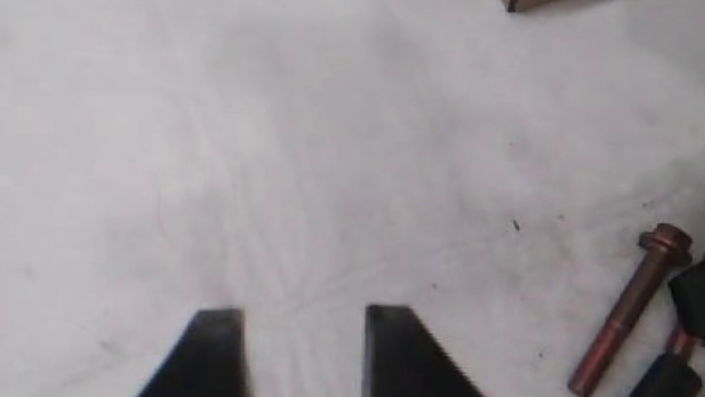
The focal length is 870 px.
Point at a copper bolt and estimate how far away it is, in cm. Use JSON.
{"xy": [666, 243], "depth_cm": 33.0}
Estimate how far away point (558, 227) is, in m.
0.341
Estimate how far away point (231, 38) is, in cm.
37.6
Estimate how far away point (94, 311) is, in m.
0.331
